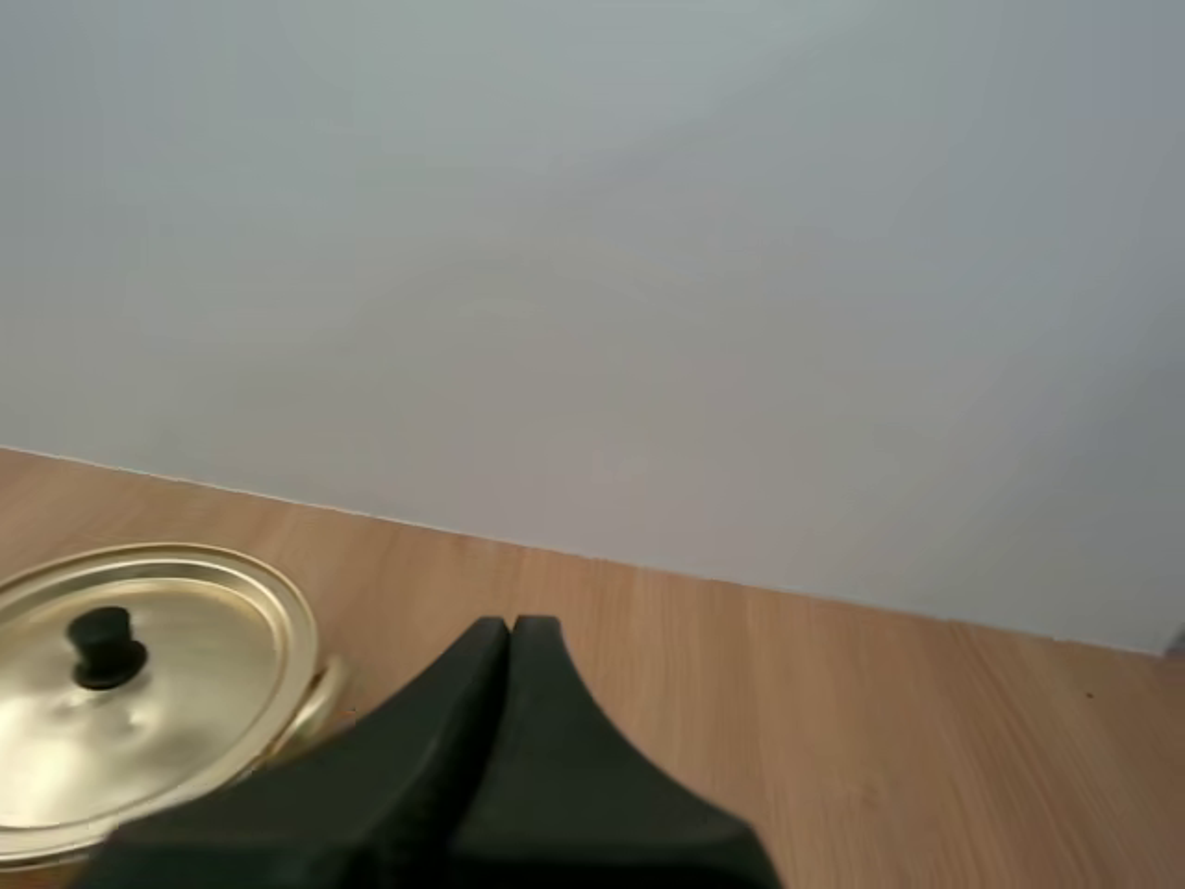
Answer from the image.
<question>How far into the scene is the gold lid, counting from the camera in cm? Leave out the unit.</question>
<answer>28.4</answer>
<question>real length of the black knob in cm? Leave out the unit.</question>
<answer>3.3</answer>
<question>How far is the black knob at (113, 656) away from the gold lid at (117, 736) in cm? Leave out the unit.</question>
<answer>3.3</answer>
